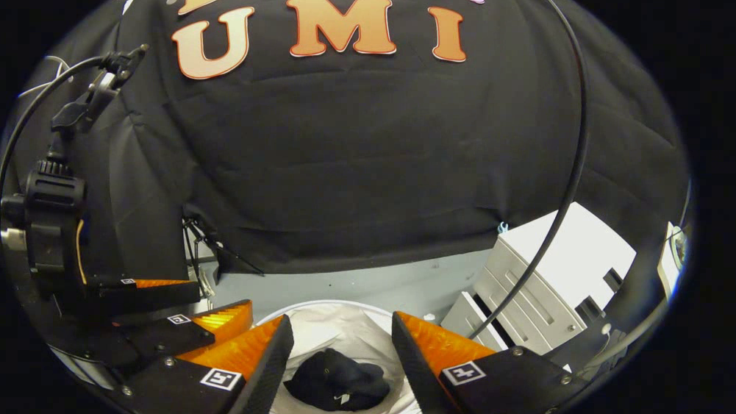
the spot at (401, 189) depth: 96.7 cm
viewer distance to the spot at (201, 130): 64.1 cm
distance from the spot at (304, 247) to the spot at (201, 130): 73.9 cm
